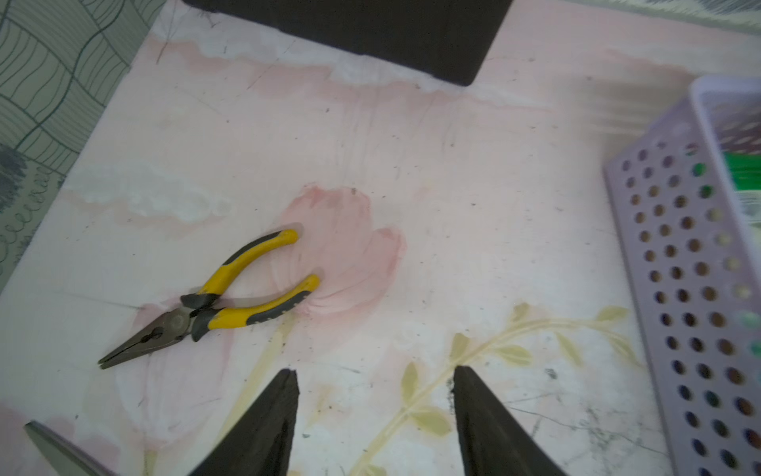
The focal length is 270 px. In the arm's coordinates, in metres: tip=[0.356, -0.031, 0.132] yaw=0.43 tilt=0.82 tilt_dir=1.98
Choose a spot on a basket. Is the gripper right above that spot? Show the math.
Basket: at (691, 250)
Spot straight below the gripper: (373, 358)
Error right in the image ≈ 0.210 m
Error up in the image ≈ 0.065 m
Image right, in the arm's axes = (cos(yaw), sin(yaw)) = (cos(0.43), sin(0.43)) = (0.909, 0.417)
Image up, in the arm's axes = (-sin(yaw), cos(yaw)) = (-0.417, 0.909)
Move = error right × image right + error up × image up = 0.210 × (0.909, 0.417) + 0.065 × (-0.417, 0.909) = (0.164, 0.147) m
Target = tip + move = (0.356, -0.031) + (0.164, 0.147) = (0.520, 0.116) m
Length of the move = √(0.164² + 0.147²) = 0.220 m
Lined up (within 0.02 m)? 0.220 ≥ 0.02, so no
